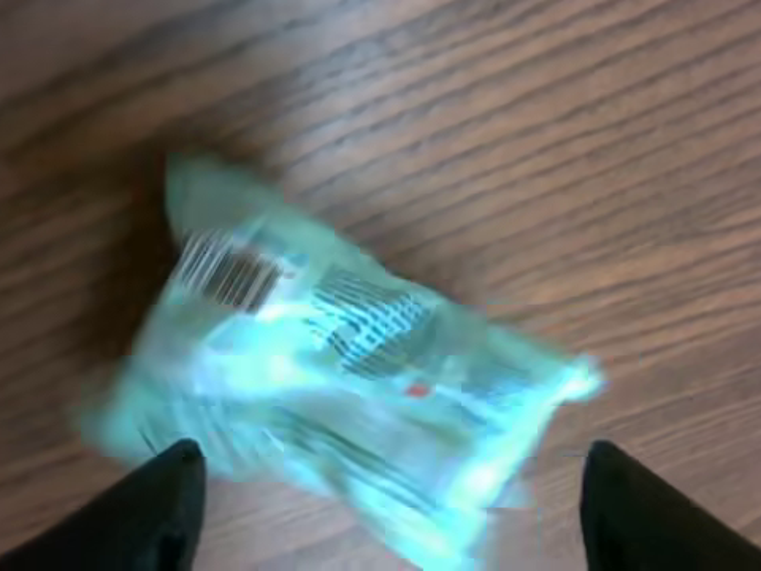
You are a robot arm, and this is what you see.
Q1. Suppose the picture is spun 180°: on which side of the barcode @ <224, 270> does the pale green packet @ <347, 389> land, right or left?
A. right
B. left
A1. B.

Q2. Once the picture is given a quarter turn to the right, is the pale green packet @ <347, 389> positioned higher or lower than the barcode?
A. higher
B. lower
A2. B.

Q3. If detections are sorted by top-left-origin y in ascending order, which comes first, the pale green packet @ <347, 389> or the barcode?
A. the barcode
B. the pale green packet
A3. A.

